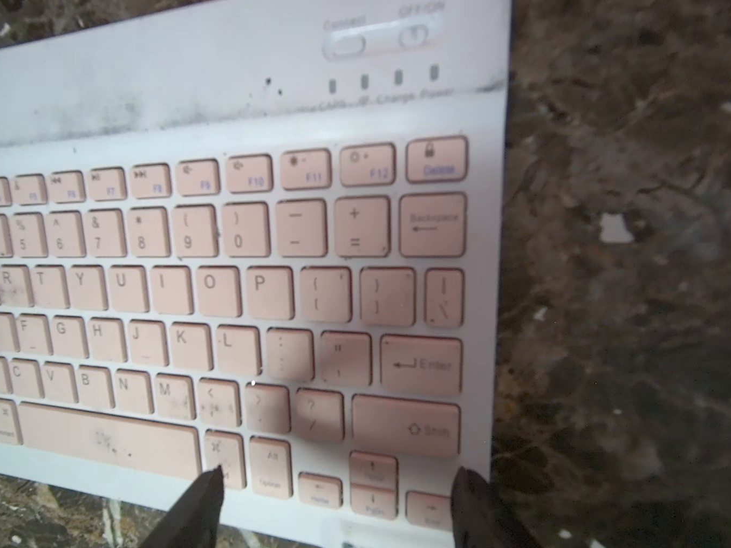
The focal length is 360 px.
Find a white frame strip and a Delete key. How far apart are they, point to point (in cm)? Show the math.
White frame strip: pixel (157, 95), depth ≈ 10.6 cm
Delete key: pixel (437, 159), depth ≈ 8.7 cm
Offset across the image ≈ 8.0 cm
Depth offset = 10.6 − 8.7 = 1.9 cm
Total distance = √(offset across the image² + depth offset²) = √(8.0² + 1.9²) = 8.2 cm
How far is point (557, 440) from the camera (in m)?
0.094
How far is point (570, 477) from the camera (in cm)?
9.5
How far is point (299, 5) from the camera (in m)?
0.092
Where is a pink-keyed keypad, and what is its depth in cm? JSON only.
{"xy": [168, 294], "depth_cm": 11.4}
